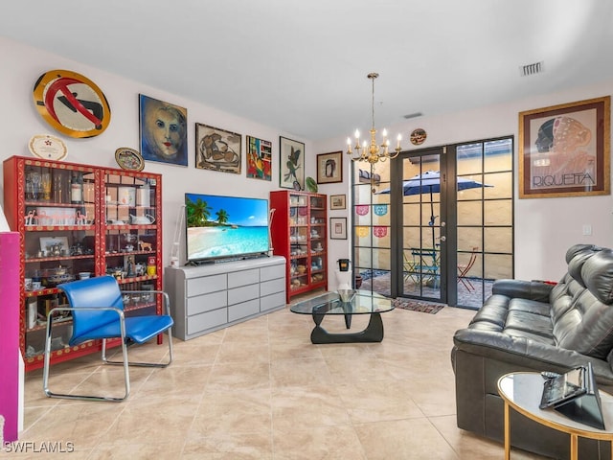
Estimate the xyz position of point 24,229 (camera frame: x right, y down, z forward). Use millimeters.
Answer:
(-2177, -4, 2480)

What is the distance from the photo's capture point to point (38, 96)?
2.77m

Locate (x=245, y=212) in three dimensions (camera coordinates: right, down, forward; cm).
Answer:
(-83, -24, 436)

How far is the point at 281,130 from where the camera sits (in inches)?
204

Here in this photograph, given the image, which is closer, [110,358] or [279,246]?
[110,358]

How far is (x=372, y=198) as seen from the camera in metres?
5.39

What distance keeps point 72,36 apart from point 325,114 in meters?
2.84

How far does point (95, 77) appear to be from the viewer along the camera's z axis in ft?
10.2

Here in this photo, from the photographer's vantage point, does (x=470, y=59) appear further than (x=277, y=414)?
Yes

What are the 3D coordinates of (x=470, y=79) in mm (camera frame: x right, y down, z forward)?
(1737, -1595, 3398)

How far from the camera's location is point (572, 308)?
7.48 ft

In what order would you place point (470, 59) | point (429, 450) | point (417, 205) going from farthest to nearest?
point (417, 205) → point (470, 59) → point (429, 450)

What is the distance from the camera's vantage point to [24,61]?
2707 millimetres

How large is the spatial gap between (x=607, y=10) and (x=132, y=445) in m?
4.16

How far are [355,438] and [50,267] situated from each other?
109 inches

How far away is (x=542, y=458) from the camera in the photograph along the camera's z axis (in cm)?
166

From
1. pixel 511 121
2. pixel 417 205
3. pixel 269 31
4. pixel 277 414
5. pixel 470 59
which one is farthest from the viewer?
pixel 417 205

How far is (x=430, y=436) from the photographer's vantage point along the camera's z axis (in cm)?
183

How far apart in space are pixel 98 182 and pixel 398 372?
10.2ft

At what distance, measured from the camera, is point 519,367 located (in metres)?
1.65

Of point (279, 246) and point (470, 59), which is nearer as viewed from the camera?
point (470, 59)

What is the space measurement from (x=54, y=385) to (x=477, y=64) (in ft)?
14.9

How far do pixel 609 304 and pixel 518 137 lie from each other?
3037 mm
